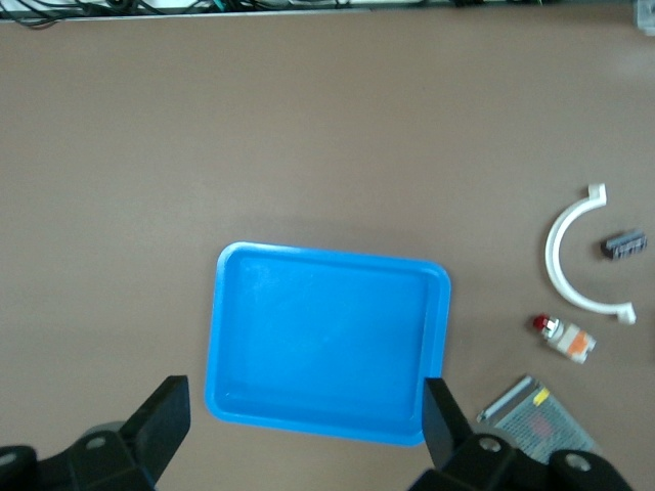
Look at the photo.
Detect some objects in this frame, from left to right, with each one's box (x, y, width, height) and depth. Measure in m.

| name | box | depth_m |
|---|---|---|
| blue plastic tray | [206, 242, 244, 203] | 0.591 |
| small bottle with red cap | [533, 314, 63, 49] | 0.553 |
| white curved plastic part | [545, 184, 91, 140] | 0.557 |

